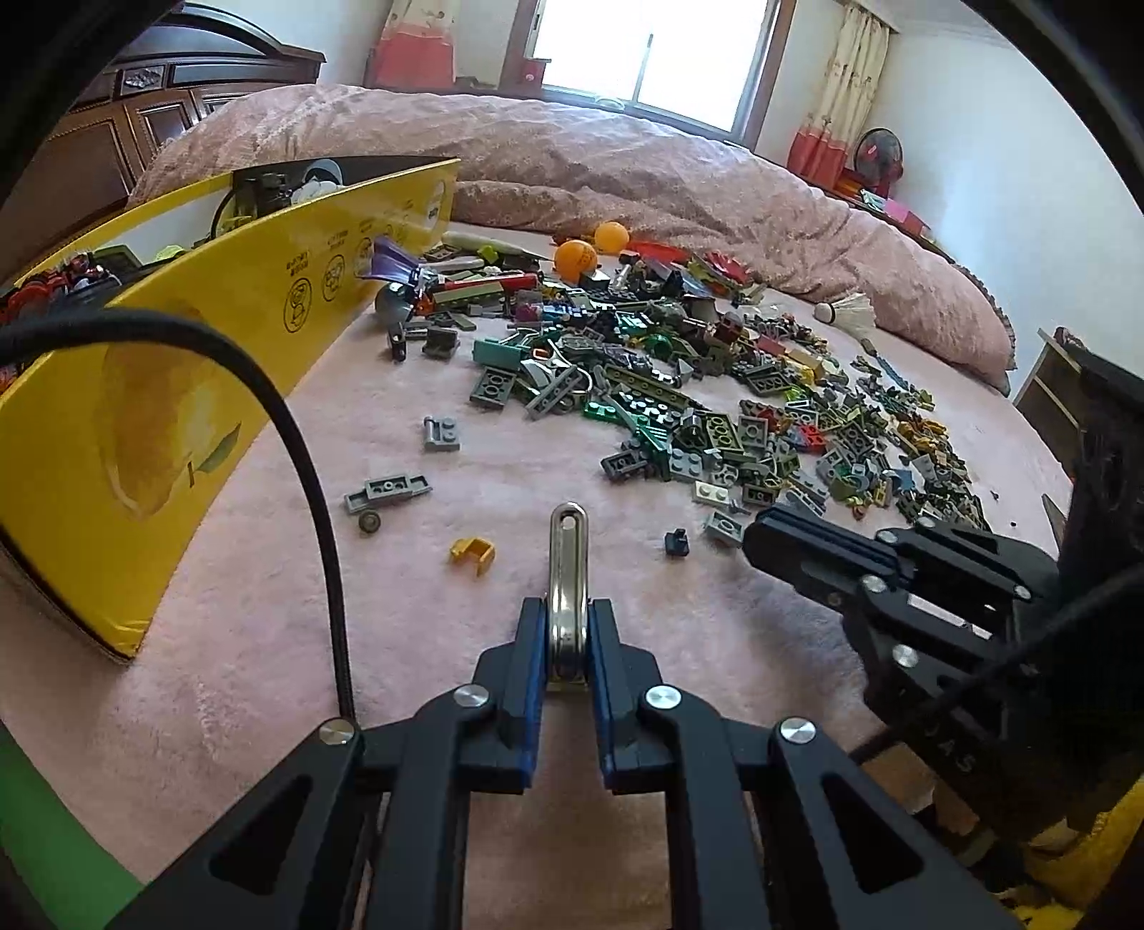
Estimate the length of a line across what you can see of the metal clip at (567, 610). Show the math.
Real size ≈ 5.1 cm
Opposite edges: (567, 502), (567, 684)
Size in pixels = 684 − 502 = 182 px
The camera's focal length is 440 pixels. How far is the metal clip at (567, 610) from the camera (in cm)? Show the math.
Depth = focal length × real size ÷ size in pixels = 440 × 5.1 ÷ 182 = 12.3 cm
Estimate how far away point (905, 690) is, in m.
0.074
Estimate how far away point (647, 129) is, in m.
0.524
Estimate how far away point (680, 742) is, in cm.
6.5
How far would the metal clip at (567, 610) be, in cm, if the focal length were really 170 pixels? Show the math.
Depth = focal length × real size ÷ size in pixels = 170 × 5.1 ÷ 182 = 4.8 cm
